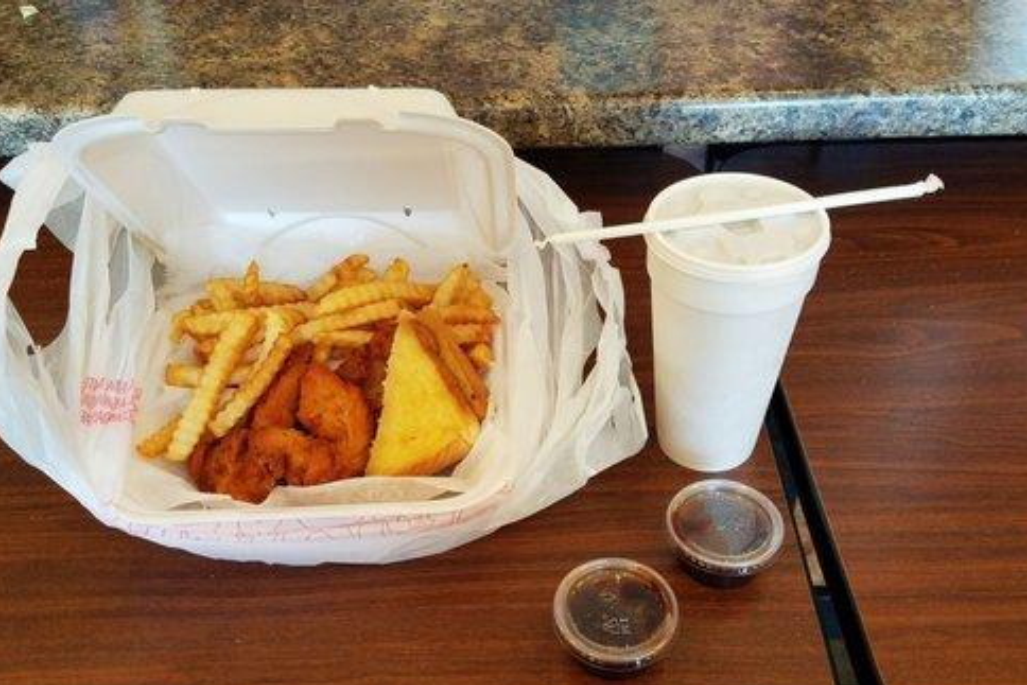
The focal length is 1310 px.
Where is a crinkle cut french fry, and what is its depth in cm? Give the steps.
Pixel: (211, 384)
Opposite edges: (172, 461), (249, 314)
Apparent size = √((249 - 172)² + (461 - 314)²) = 166 px
Real size ≈ 8.5 cm
Depth = focal length × real size / apparent size = 1310 × 8.5 / 166 = 67.1 cm
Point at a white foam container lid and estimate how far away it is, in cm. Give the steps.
Pixel: (296, 172)
Opposite edges: (58, 151), (512, 181)
Apparent size = √((512 - 58)² + (181 - 151)²) = 455 px
Real size ≈ 26.2 cm
Depth = focal length × real size / apparent size = 1310 × 26.2 / 455 = 75.4 cm
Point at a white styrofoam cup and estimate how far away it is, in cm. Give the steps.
Pixel: (724, 319)
Opposite edges: (697, 469), (752, 174)
Apparent size = √((752 - 697)² + (469 - 174)²) = 300 px
Real size ≈ 14.8 cm
Depth = focal length × real size / apparent size = 1310 × 14.8 / 300 = 64.6 cm
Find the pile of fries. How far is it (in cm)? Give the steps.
Pixel: (296, 319)
Opposite edges: (168, 378), (478, 280)
Apparent size = √((478 - 168)² + (378 - 280)²) = 325 px
Real size ≈ 17.6 cm
Depth = focal length × real size / apparent size = 1310 × 17.6 / 325 = 70.9 cm
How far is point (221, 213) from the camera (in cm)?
79.6
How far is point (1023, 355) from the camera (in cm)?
76.4
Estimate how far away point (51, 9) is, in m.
0.964
